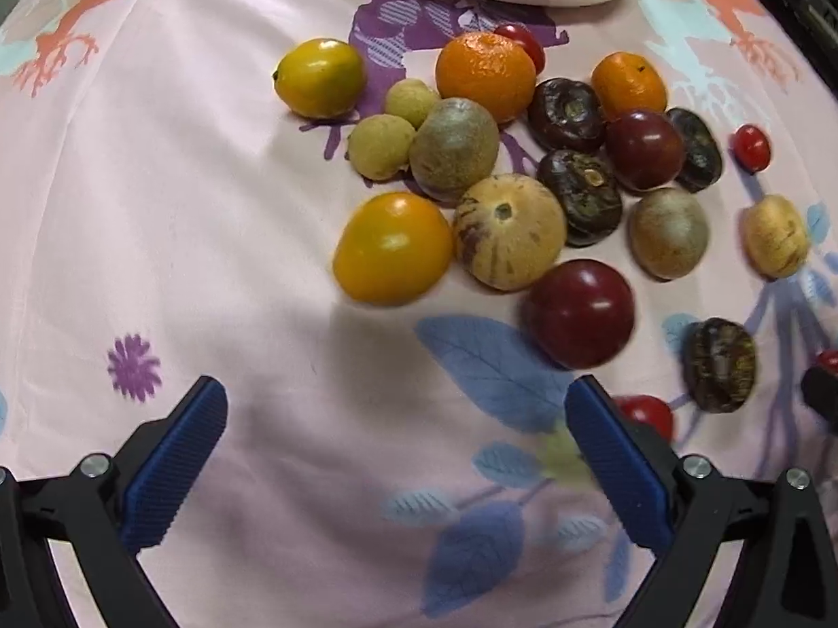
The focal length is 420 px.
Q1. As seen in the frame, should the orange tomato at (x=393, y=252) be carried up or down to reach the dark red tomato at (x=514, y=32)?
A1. up

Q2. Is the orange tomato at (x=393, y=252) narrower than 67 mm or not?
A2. Yes.

